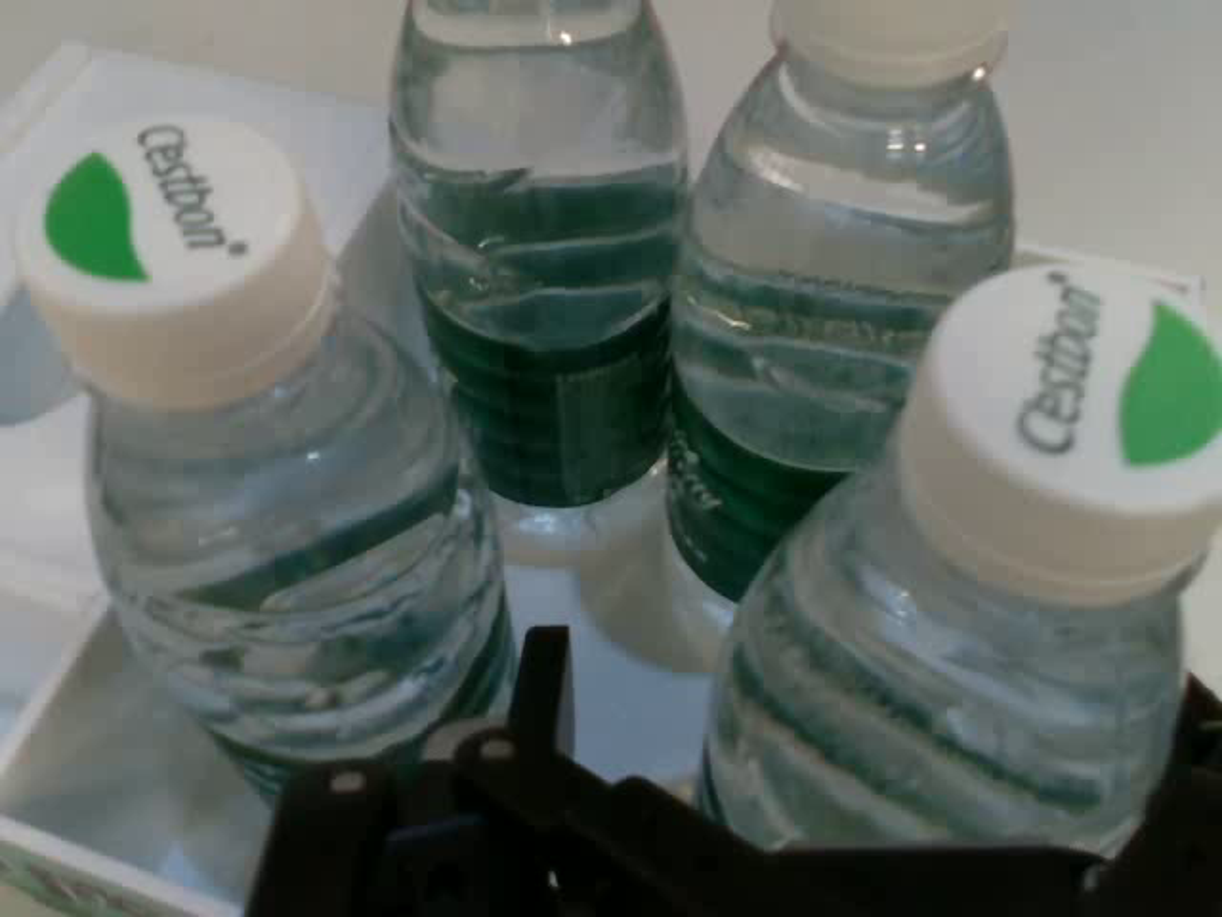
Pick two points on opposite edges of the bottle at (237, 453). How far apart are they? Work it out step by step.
Real size ≈ 4.9 cm
Edges: (88, 504), (432, 389)
Size in the image = √((432 - 88)² + (504 - 389)²) = 363 px
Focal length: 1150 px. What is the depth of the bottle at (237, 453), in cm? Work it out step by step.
Depth = focal length × real size / size in the image = 1150 × 4.9 / 363 = 15.5 cm
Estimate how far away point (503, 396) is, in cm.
25.6
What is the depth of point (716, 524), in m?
0.249
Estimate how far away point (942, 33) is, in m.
0.155
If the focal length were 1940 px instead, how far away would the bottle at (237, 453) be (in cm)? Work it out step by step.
Depth = focal length × real size / size in the image = 1940 × 4.9 / 363 = 26.2 cm
